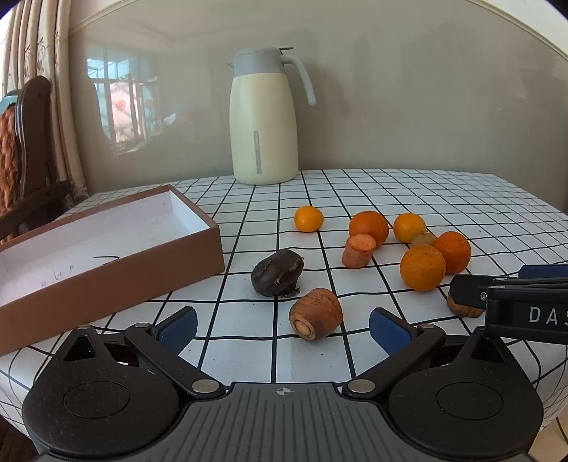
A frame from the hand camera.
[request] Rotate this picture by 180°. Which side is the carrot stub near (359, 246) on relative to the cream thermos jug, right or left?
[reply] Left
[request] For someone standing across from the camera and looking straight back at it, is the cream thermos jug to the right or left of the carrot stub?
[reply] Right
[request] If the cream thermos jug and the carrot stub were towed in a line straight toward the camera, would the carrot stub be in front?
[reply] Yes
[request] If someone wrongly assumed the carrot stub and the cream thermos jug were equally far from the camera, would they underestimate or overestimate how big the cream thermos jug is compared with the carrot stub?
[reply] Underestimate
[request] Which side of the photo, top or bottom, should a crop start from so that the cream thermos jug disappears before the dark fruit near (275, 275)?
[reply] Top
